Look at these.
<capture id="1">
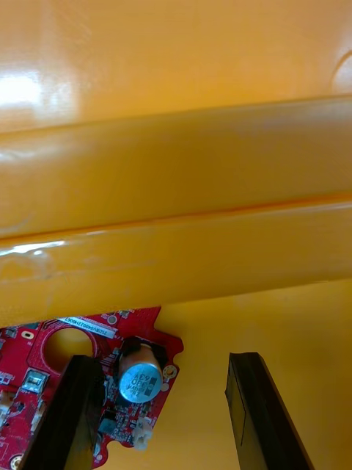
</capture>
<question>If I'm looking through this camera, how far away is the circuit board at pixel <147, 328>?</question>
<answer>0.119 meters.</answer>
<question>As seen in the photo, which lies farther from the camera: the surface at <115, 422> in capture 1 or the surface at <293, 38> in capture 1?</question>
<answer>The surface at <115, 422> in capture 1.</answer>
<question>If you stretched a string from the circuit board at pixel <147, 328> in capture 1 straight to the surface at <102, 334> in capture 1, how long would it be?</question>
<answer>0.018 meters.</answer>
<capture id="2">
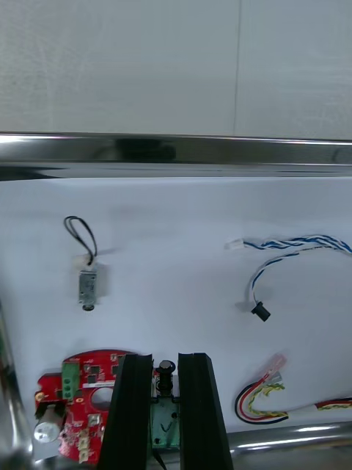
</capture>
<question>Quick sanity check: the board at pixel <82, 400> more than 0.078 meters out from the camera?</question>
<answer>Yes.</answer>
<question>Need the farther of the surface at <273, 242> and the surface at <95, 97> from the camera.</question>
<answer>The surface at <273, 242>.</answer>
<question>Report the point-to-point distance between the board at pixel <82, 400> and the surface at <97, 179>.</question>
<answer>0.149 meters.</answer>
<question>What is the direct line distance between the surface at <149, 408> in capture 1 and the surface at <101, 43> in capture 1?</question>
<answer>0.146 meters.</answer>
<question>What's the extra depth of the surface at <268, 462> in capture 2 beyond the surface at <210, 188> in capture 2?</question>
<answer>0.064 meters.</answer>
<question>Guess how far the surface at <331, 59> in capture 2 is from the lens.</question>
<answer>0.147 meters.</answer>
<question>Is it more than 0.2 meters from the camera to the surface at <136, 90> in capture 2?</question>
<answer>No.</answer>
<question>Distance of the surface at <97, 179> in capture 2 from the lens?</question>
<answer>0.152 meters.</answer>
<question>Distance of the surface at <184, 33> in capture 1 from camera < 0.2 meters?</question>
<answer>Yes.</answer>
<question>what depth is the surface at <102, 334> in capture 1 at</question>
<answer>0.115 meters.</answer>
